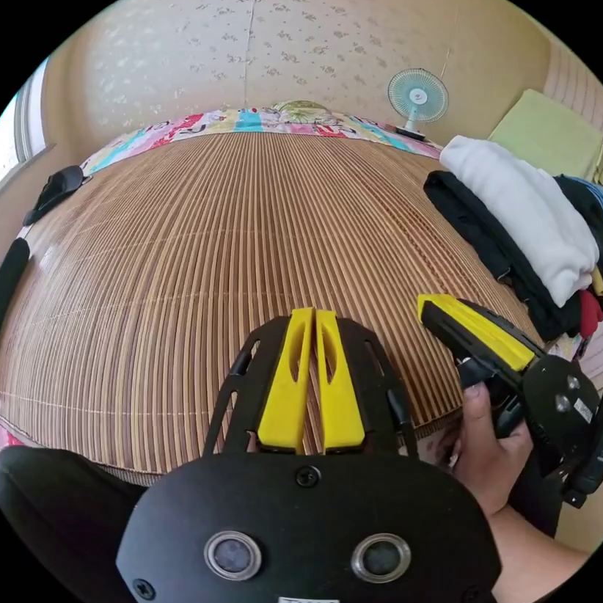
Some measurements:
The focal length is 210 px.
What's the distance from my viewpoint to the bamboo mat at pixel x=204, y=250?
Maybe 0.180m.
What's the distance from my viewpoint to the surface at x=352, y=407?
Maybe 0.068m.
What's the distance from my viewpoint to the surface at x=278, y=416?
Maybe 0.066m.
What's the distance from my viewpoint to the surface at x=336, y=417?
Maybe 0.065m.
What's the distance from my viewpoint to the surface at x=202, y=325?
Maybe 0.138m.
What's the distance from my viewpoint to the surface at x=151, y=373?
Maybe 0.114m.
